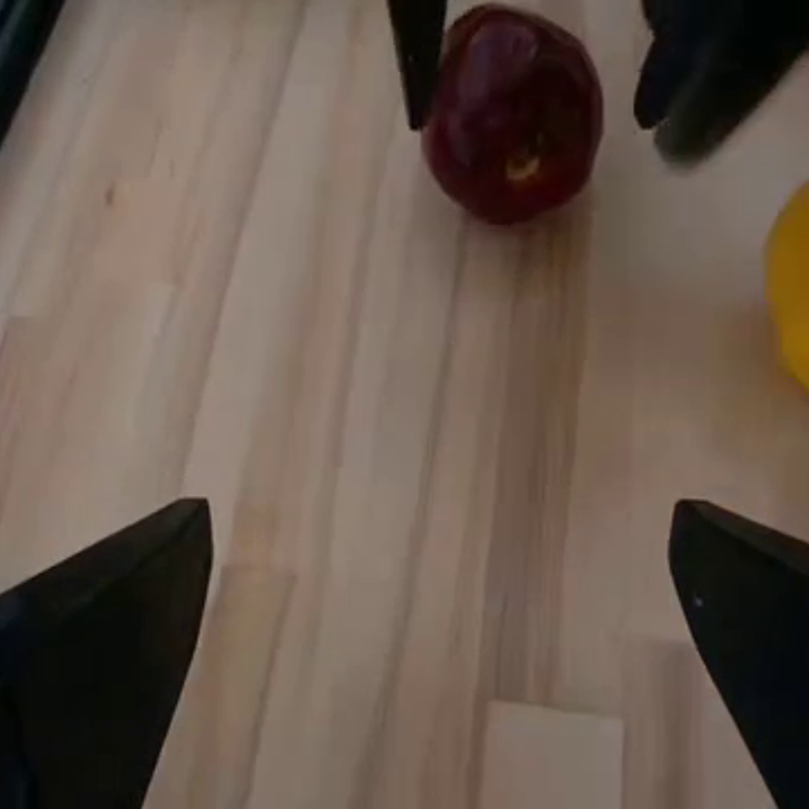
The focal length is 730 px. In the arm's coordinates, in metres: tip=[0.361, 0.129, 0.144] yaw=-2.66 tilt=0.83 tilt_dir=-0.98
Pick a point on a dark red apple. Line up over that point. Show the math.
Dark red apple: pixel (513, 122)
Where the gripper would land: (472, 669)
Error right in the picture ≈ 0.025 m
Error up in the picture ≈ 0.171 m
Picture right, in the arm's axes = (cos(yaw), sin(yaw)) = (cos(-2.66), sin(-2.66)) = (-0.886, -0.463)
Picture up, in the arm's axes = (-sin(yaw), cos(yaw)) = (0.463, -0.886)
Move = error right · picture right + error up · picture up = 0.025 · (-0.886, -0.463) + 0.171 · (0.463, -0.886) = (0.057, -0.163) m
Target = tip + move = (0.361, 0.129) + (0.057, -0.163) = (0.418, -0.034) m
Length of the move = √(0.057² + (-0.163)²) = 0.173 m
Lined up before moving (within 0.02 m)? 0.173 ≥ 0.02, so no
